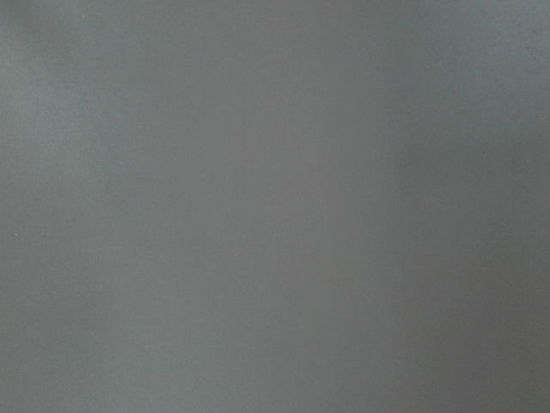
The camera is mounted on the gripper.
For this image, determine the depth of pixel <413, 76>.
14.0 in
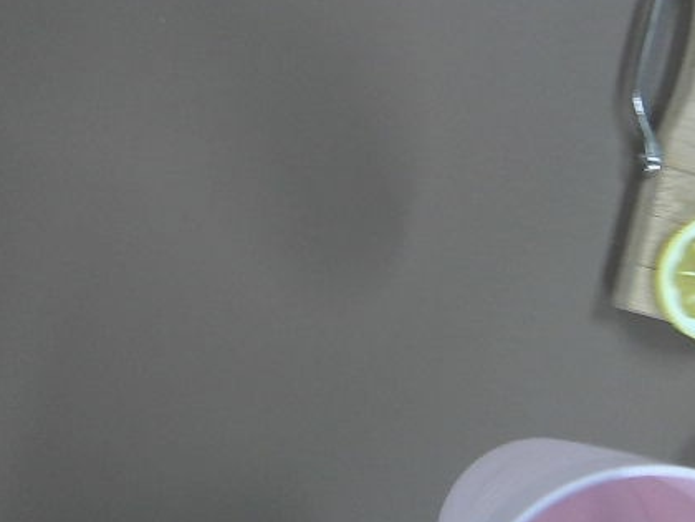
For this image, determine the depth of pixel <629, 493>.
8.9 in
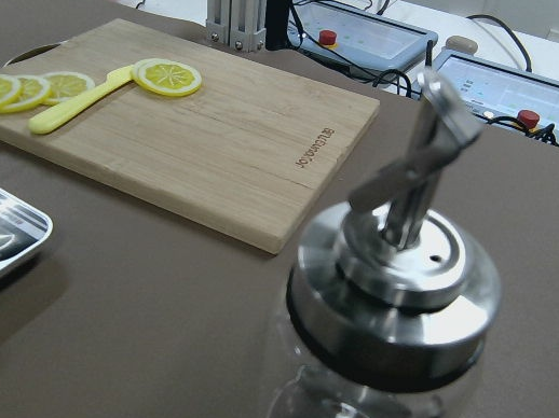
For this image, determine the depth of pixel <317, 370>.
4.9 in
